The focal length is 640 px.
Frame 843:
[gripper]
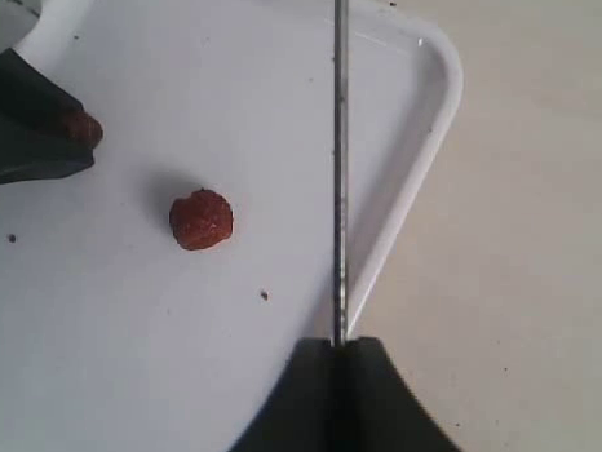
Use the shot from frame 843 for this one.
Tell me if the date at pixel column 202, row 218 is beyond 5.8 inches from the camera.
Yes
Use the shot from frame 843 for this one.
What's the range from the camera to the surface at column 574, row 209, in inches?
About 9.7 inches
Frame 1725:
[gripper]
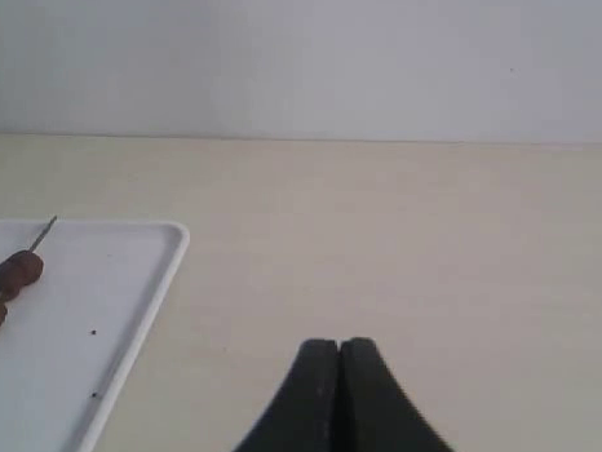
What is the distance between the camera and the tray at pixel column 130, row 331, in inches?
About 16.9 inches
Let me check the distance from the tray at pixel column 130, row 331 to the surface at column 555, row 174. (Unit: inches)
About 16.0 inches
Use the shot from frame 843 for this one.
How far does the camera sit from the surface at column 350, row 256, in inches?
About 10.1 inches
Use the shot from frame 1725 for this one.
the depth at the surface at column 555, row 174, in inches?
About 23.4 inches
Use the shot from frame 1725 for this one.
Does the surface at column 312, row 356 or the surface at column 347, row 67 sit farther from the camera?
The surface at column 347, row 67
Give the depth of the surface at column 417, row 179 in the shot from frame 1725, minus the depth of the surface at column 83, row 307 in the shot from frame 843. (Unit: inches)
12.8 inches
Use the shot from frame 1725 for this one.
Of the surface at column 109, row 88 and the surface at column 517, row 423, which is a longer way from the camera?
The surface at column 109, row 88
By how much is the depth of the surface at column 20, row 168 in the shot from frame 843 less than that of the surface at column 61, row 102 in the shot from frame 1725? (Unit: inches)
19.1 inches
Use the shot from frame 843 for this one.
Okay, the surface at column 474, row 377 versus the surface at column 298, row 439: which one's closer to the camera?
The surface at column 298, row 439
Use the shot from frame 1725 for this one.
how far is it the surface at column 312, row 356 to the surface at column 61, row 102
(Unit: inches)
About 26.7 inches
